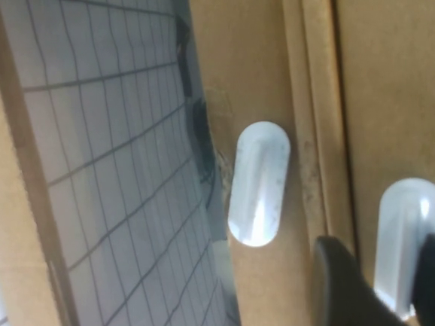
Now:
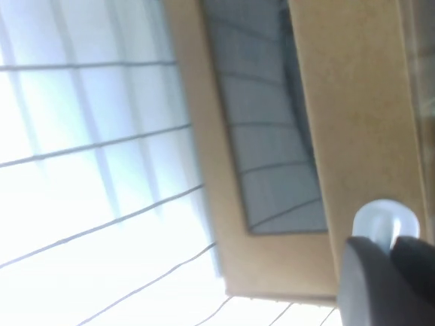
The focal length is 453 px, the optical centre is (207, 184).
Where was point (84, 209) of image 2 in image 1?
out of view
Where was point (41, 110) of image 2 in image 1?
out of view
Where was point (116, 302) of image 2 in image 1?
out of view
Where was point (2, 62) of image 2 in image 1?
out of view
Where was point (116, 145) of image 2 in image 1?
out of view
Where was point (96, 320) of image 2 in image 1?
out of view
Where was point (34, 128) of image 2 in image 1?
out of view
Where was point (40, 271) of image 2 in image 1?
out of view
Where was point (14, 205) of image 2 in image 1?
out of view
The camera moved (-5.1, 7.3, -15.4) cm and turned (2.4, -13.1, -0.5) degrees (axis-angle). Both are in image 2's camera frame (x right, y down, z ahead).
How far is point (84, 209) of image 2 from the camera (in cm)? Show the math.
Same point in image 1: out of view, so can't triangulate
Depth by eye ≈ 26.6 cm
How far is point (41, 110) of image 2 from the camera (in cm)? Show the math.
Same point in image 1: out of view, so can't triangulate
Depth by eye ≈ 25.1 cm
